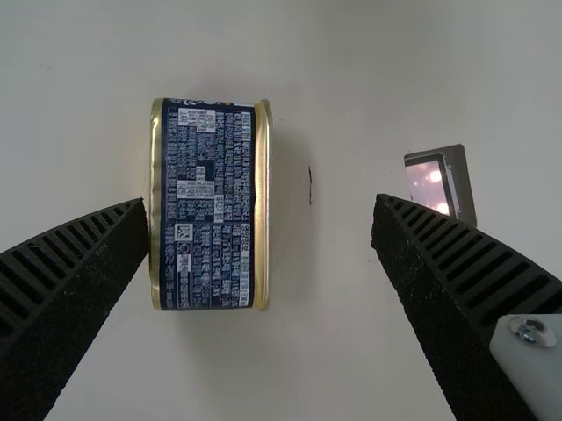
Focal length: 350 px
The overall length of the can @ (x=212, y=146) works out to 8.9 centimeters.
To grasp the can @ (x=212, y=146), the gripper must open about 4.9 centimeters.
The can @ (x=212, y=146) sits 14.5 centimeters from the camera.
